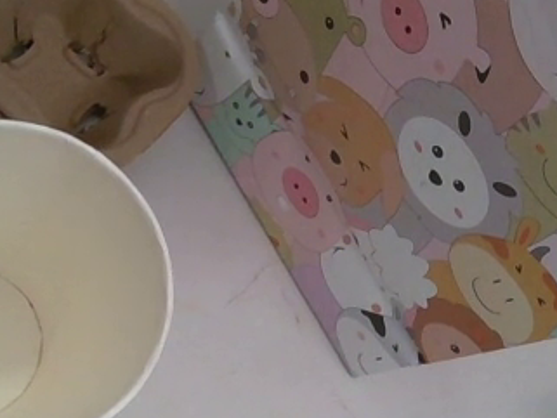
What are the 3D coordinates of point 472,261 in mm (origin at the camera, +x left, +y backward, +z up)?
(-80, -281, -22)

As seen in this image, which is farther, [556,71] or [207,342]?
[207,342]

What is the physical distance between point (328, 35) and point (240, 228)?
5.27 inches

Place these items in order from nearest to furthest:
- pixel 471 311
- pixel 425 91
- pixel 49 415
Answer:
1. pixel 49 415
2. pixel 425 91
3. pixel 471 311

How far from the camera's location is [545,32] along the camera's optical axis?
8.52 inches

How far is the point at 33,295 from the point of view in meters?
0.267

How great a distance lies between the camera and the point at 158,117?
0.318m

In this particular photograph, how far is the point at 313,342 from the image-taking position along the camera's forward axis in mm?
386

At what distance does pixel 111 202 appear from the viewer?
0.204 meters

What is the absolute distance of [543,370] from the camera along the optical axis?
1.585 ft

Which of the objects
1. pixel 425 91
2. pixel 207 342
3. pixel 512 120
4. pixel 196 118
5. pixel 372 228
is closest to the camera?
pixel 512 120

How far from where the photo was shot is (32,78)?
0.336m

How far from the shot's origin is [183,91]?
0.330 meters

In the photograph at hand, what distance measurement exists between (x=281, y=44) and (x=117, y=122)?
0.085m

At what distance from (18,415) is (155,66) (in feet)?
0.598

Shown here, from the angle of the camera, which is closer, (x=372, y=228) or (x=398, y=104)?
(x=398, y=104)

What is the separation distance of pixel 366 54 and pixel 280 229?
128 millimetres

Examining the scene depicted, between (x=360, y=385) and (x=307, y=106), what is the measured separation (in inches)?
6.77

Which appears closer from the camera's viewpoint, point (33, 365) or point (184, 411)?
point (33, 365)

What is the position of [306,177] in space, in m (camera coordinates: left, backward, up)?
(-0.014, -0.341, 0.015)

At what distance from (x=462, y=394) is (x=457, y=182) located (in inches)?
8.50

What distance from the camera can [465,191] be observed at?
0.268 meters

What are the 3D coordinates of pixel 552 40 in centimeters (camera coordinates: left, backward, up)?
(-8.6, -21.6, 5.3)
